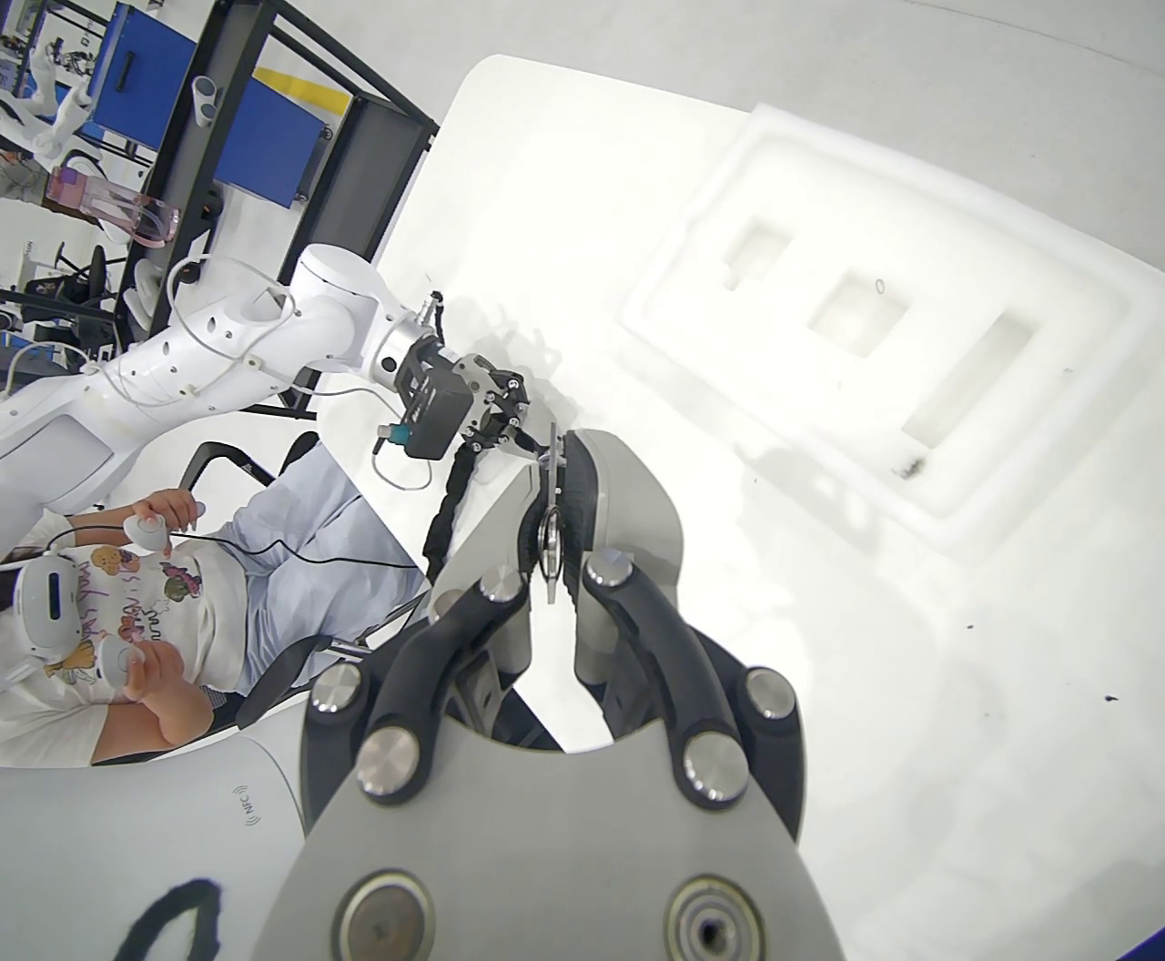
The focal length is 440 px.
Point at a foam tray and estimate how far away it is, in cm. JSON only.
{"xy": [819, 175], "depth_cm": 31.7}
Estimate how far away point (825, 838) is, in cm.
32.2
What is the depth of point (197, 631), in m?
0.76
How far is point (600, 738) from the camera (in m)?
0.43
